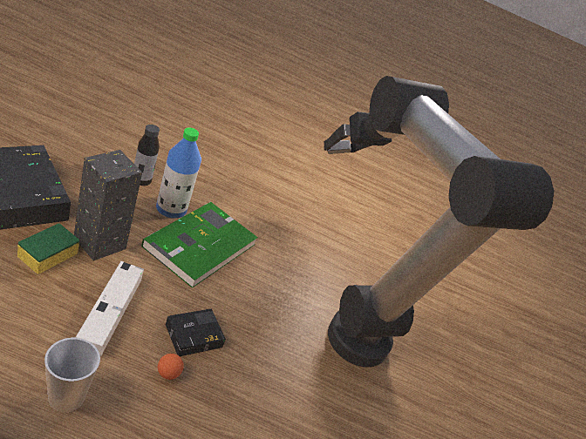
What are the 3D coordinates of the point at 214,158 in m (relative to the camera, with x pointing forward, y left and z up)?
(1.545, 0.201, 0.154)

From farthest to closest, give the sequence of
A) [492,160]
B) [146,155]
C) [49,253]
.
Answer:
[146,155] > [49,253] > [492,160]

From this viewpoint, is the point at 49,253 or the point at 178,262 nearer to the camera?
the point at 49,253

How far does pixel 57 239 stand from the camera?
1.132 m

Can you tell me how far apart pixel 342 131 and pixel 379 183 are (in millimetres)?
505

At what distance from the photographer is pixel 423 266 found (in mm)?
990

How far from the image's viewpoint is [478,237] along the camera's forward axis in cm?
90.4

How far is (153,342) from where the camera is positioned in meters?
1.074

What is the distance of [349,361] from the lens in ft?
3.862

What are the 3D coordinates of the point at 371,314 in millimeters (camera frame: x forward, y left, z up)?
(1113, -146, -177)

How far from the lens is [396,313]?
109.8 cm

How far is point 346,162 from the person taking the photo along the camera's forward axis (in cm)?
174.2

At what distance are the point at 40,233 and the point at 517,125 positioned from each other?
6.174 feet

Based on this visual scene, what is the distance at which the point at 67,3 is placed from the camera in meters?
1.911

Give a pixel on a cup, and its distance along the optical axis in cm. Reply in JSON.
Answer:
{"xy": [70, 366], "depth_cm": 94.3}

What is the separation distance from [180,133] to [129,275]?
563mm

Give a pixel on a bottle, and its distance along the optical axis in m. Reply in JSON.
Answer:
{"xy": [147, 153], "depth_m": 1.323}

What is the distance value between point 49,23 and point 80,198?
0.899 m
